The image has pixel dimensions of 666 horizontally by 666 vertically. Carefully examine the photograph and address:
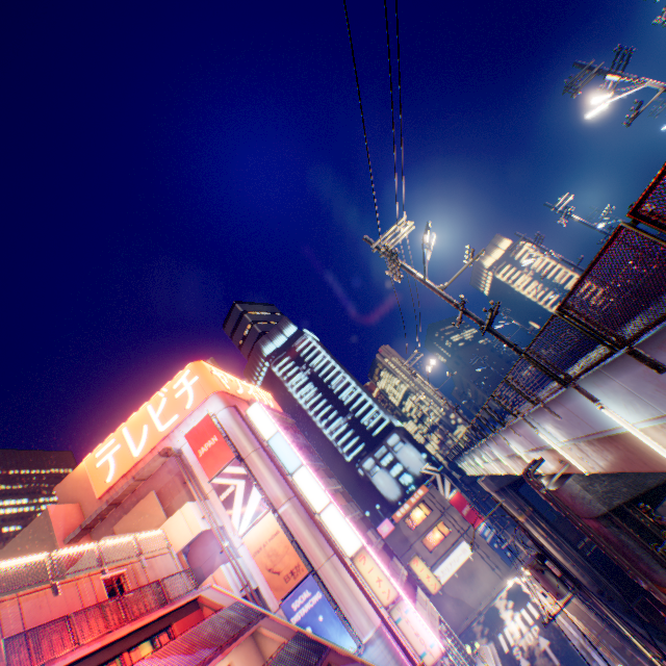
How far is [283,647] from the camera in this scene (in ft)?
50.9

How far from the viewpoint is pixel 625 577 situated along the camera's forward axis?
35.4 meters

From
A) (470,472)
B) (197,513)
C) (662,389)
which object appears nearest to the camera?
(662,389)

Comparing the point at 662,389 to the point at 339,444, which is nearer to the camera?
the point at 662,389

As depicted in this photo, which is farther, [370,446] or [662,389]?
[370,446]

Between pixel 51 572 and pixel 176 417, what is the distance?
14447 millimetres

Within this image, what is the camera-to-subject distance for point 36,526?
25266mm

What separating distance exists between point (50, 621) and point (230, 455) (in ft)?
43.3

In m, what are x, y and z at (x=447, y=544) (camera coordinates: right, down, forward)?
(14.13, 26.01, 40.91)

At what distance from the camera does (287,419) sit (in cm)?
3931

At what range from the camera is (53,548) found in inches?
952

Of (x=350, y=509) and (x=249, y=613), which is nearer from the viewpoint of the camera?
(x=249, y=613)

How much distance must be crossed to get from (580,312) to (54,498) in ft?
209

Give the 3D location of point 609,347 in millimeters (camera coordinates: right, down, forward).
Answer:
(4813, 245, 5801)

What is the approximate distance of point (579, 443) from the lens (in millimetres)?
10172

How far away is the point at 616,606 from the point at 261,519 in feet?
77.1

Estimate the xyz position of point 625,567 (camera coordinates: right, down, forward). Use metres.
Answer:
(11.37, 9.11, 12.93)

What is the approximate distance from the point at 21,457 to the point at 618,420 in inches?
2711

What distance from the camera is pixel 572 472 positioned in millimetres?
12742

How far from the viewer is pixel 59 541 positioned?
24.1 m

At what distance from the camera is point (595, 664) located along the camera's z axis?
62.9ft

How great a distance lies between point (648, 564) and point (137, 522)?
28868 millimetres

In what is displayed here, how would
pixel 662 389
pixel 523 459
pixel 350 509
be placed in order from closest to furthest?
pixel 662 389
pixel 523 459
pixel 350 509
